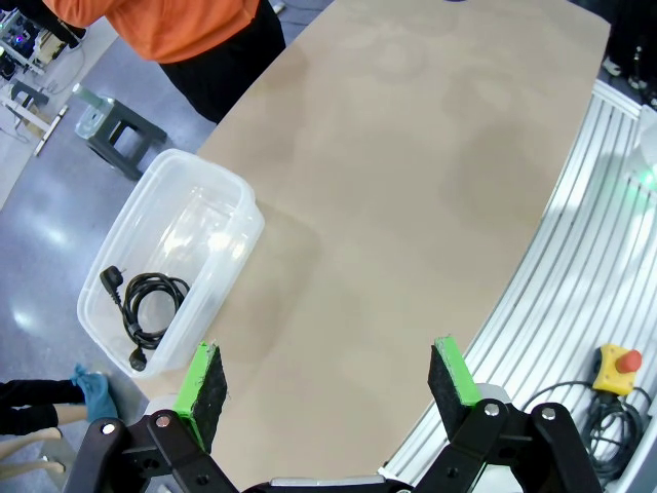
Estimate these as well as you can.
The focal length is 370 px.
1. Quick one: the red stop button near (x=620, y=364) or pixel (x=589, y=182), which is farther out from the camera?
pixel (x=589, y=182)
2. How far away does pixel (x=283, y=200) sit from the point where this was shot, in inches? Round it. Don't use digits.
twenty-four inches
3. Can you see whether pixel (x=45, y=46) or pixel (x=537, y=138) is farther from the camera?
pixel (x=45, y=46)
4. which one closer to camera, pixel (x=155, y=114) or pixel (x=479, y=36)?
pixel (x=479, y=36)
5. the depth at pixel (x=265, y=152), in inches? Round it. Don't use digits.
twenty-six inches
